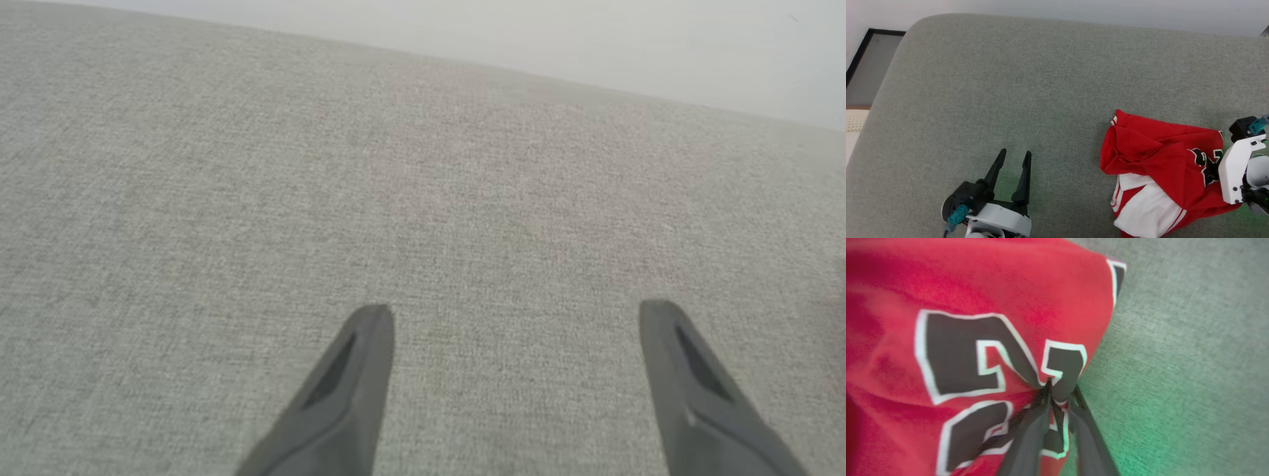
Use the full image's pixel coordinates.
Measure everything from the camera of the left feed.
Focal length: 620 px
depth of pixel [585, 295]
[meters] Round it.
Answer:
0.21 m, roughly.
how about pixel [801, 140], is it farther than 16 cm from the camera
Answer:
yes
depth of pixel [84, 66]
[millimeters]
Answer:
About 326 mm.
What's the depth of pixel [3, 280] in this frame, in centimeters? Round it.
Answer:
I'd say 21 cm.
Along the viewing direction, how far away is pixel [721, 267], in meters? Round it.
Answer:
Looks like 0.23 m.
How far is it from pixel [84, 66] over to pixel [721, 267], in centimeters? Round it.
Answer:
About 31 cm apart.
